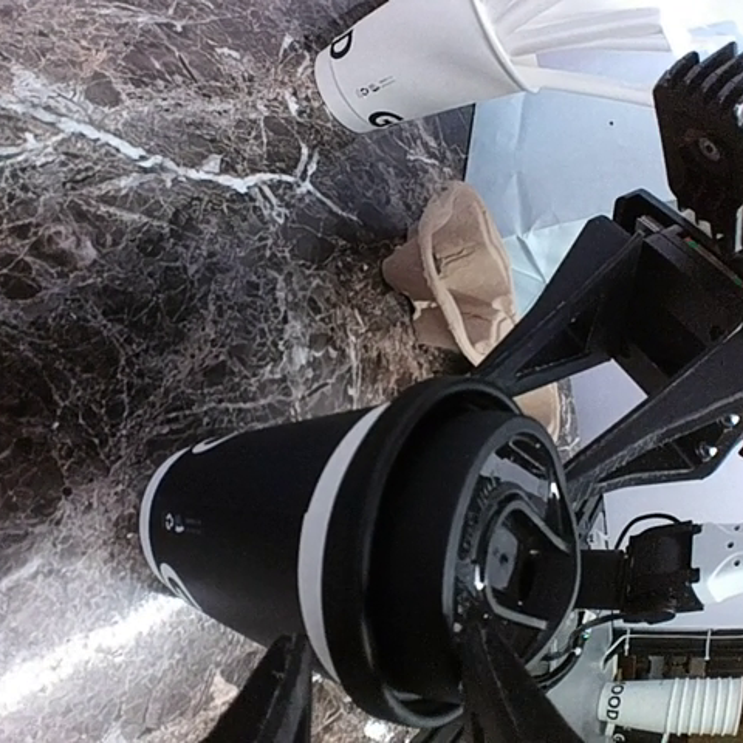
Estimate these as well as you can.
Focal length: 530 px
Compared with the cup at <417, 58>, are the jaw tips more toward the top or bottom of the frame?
The jaw tips are closer to the bottom edge than the cup at <417, 58>.
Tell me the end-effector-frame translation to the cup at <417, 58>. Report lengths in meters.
It's 0.018 meters right, 0.137 meters up and 0.220 meters forward in the gripper's frame.
